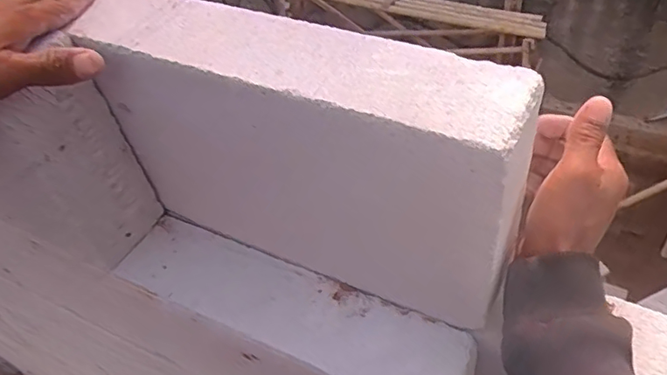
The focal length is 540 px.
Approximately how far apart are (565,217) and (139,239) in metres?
0.384

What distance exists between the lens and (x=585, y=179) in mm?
335

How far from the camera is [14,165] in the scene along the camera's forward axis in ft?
1.504

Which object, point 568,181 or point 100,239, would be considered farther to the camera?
point 100,239

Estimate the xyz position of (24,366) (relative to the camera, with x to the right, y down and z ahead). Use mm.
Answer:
(-942, 548, 1746)

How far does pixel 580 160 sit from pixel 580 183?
19 mm

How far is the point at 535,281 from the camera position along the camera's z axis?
0.344 m

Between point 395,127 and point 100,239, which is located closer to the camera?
point 395,127

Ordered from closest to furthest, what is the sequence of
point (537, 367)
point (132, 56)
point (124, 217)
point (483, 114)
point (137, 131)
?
point (483, 114) < point (537, 367) < point (132, 56) < point (137, 131) < point (124, 217)

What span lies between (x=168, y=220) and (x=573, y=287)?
14.65 inches

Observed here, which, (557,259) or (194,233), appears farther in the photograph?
(194,233)

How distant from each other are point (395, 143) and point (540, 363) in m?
0.160

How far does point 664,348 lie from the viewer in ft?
1.272

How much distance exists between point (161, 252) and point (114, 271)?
0.148ft

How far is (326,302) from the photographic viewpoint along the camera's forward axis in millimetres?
452

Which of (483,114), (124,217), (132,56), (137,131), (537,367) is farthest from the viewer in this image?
(124,217)

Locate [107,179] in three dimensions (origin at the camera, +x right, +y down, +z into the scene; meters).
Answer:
(-0.195, -0.007, 0.486)

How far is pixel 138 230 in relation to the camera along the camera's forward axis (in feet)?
1.738

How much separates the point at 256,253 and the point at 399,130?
9.70 inches

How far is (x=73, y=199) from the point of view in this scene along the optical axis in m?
0.485

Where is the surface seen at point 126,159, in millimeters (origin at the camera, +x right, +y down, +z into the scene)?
(-179, -25, 486)

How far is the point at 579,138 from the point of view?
0.355 m

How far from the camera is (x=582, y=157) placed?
34.7cm
